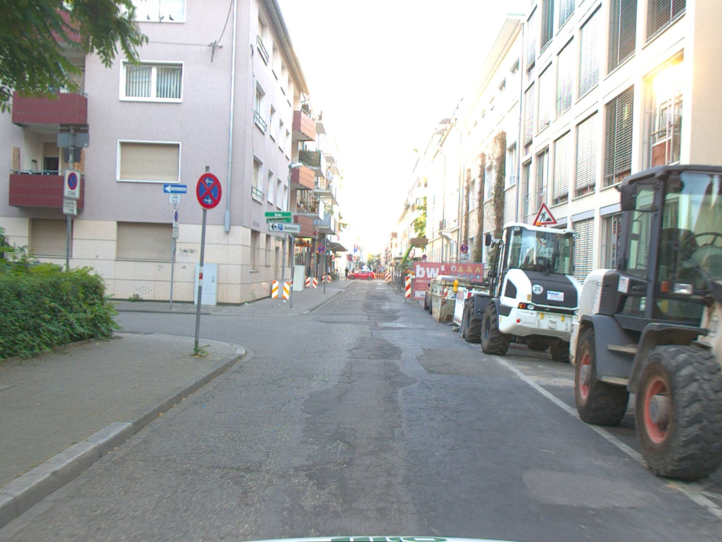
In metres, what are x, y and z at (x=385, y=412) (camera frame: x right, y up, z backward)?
(0.29, -1.59, -8.58)

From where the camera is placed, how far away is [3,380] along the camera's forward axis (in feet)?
30.6

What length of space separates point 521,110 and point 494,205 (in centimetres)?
581

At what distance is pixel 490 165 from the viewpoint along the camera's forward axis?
126 feet

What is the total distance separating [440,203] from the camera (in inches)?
2953

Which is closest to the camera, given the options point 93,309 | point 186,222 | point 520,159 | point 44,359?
point 44,359

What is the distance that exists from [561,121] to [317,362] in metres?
17.4

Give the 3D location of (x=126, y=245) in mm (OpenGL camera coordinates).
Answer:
(-8576, 902, -26510)

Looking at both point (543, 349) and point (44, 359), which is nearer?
point (44, 359)

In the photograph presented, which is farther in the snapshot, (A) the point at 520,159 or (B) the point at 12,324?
(A) the point at 520,159

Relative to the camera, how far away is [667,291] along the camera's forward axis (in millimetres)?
6748

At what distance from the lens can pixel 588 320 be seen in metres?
8.84

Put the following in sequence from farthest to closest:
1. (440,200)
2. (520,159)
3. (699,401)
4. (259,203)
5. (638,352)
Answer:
1. (440,200)
2. (520,159)
3. (259,203)
4. (638,352)
5. (699,401)

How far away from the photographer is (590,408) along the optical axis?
801 cm

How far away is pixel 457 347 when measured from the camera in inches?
648

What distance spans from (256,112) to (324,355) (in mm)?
15948

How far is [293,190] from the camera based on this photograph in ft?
138

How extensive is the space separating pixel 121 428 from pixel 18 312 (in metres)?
3.59

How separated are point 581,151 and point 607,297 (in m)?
17.5

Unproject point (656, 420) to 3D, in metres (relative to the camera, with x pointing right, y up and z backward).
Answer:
(2.48, -1.19, -6.15)

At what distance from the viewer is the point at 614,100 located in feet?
69.3

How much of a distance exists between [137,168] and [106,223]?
2.21 meters

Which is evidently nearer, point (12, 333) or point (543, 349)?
point (12, 333)
